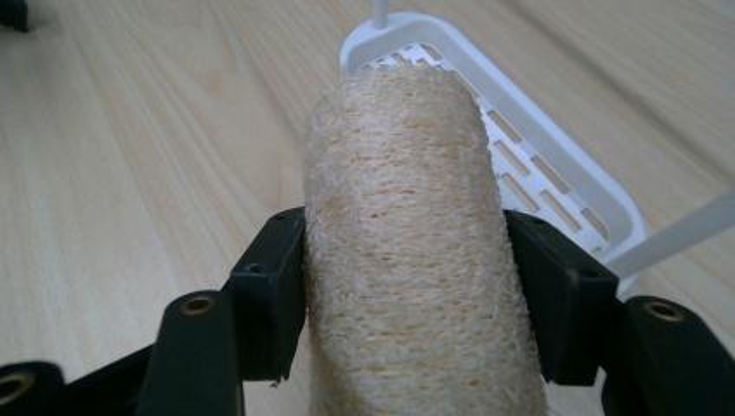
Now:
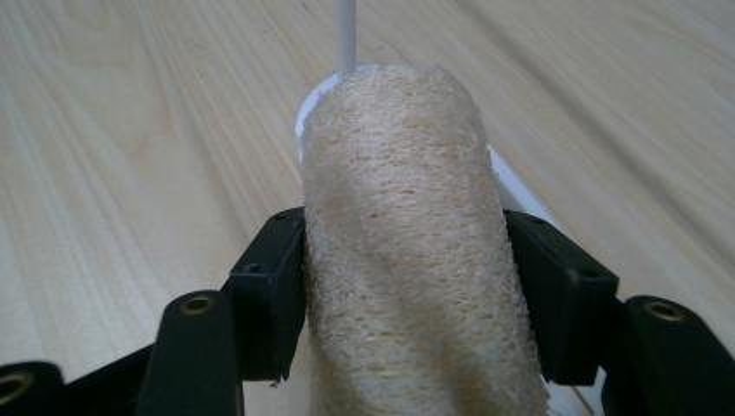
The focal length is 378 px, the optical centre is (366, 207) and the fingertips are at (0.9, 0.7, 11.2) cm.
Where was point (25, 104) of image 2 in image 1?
[122, 54]
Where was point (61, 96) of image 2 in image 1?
[149, 47]
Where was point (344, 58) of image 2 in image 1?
[378, 9]
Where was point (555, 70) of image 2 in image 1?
[550, 19]
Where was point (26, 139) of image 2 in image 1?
[128, 83]
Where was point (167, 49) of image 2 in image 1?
[229, 11]
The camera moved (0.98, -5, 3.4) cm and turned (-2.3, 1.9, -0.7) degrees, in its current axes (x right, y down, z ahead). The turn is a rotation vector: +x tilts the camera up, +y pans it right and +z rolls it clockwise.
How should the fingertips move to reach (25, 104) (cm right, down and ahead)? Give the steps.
In image 1: (122, 54)
Lens distortion: small
Corrected for the turn = (122, 54) rotated by (2.3, -1.9, 0.7) degrees = (101, 29)
Parallax in x = 101 - 25 = 76 px
Pixels from centre = 101 - 366 = -265 px
Depth = (focal length * move right - pixels from centre * move ahead) / parallax = (378 * 0.98 - (-265) * 3.4) / 76 = (370.44 - (-901)) / 76 = 1271.44 / 76 = 16.7 cm
Right of the camera = (x - centre x) * depth / focal length = (25 - 366) * 16.7 / 378 = -15.1 cm
Down from the camera = (y - centre y) * depth / focal length = (104 - 207) * 16.7 / 378 = -4.6 cm
Offset = (right, down, depth) - fingertips = (-15.1, -4.6, 16.7) - (0.9, 0.7, 11.2) = (-16.0, -5.3, 5.5) cm
Is that point where the fingertips would close? no
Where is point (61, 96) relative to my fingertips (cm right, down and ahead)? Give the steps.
In image 1: (149, 47)
Lens distortion: small
Corrected for the turn = (149, 47) rotated by (2.3, -1.9, 0.7) degrees = (130, 22)
Parallax in y = 22 - 96 = -74 px
Pixels from centre = 22 - 207 = -185 px
Depth = (focal length * move down - pixels from centre * move ahead) / parallax = (378 * (-5) - (-185) * 3.4) / (-74) = (-1890 - (-629)) / (-74) = -1261 / (-74) = 17.0 cm
Right of the camera: about -13.9 cm
Down from the camera: about -5.1 cm
Offset = (right, down, depth) - fingertips = (-13.9, -5.1, 17.0) - (0.9, 0.7, 11.2) = (-14.8, -5.8, 5.8) cm
Is that point where the fingertips would close? no
